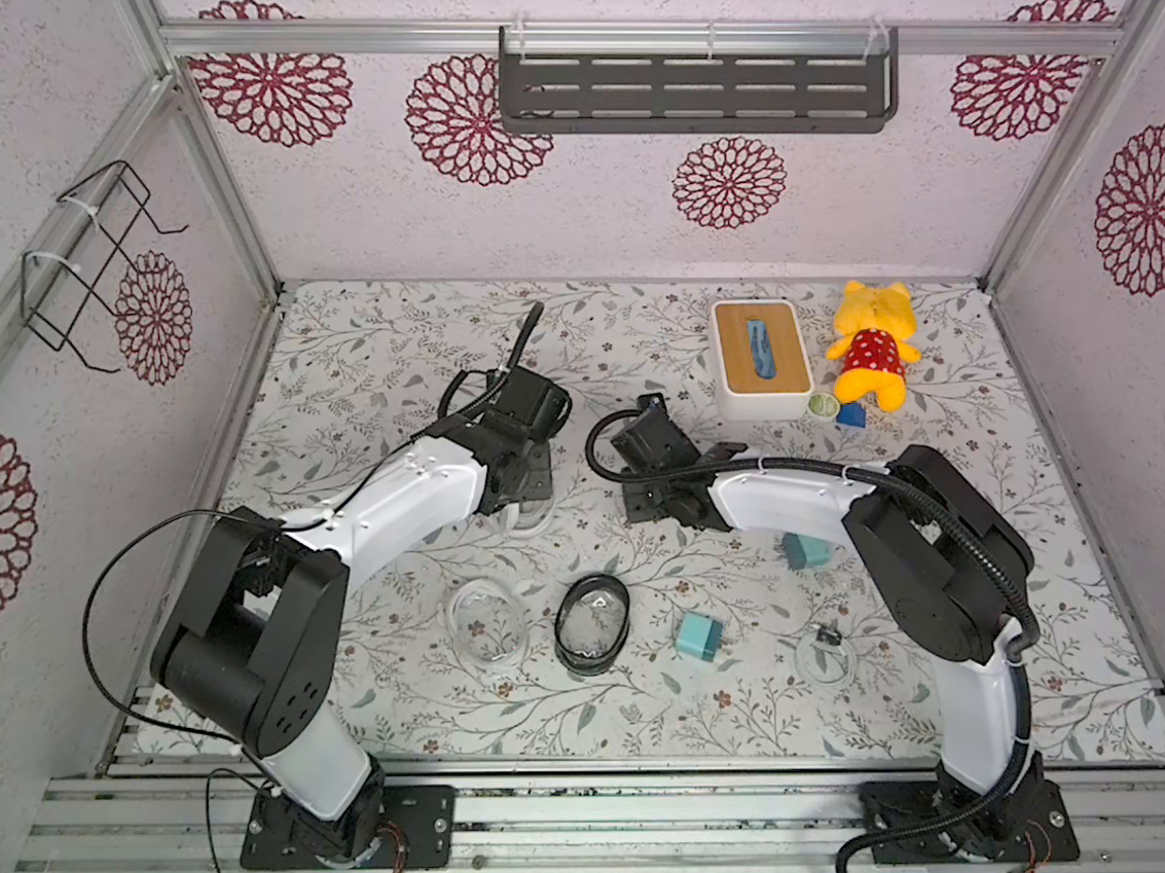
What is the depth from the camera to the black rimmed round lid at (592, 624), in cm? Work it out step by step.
Edge pixels: (592, 573), (592, 675)
Physical size ≈ 11.0 cm
Apparent size = 675 − 573 = 102 px
Focal length ≈ 760 px
Depth = focal length × physical size / apparent size = 760 × 11.0 / 102 = 82.0 cm
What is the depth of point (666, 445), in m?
0.784
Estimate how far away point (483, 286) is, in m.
1.243
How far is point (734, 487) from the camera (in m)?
0.682
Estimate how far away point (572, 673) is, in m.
0.853
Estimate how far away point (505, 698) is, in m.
0.837
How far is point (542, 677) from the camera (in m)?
0.851
